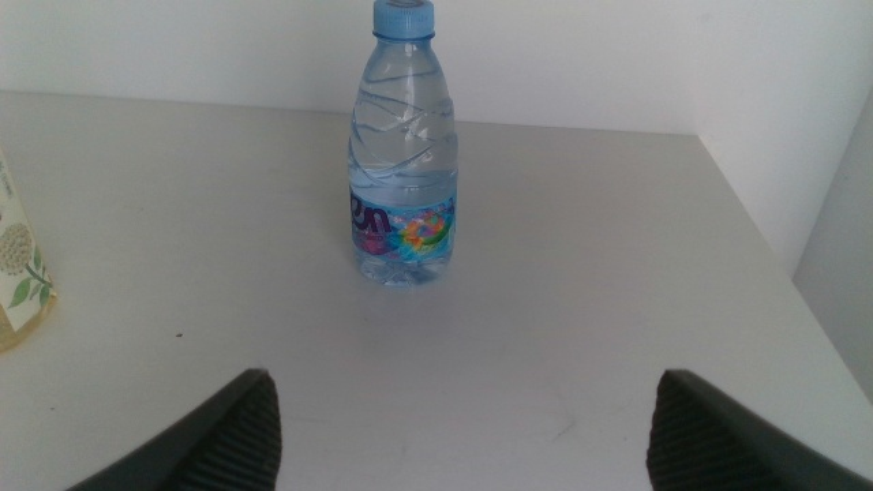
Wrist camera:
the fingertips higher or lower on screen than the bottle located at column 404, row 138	lower
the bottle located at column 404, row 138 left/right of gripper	left
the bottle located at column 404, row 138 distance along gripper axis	0.24m
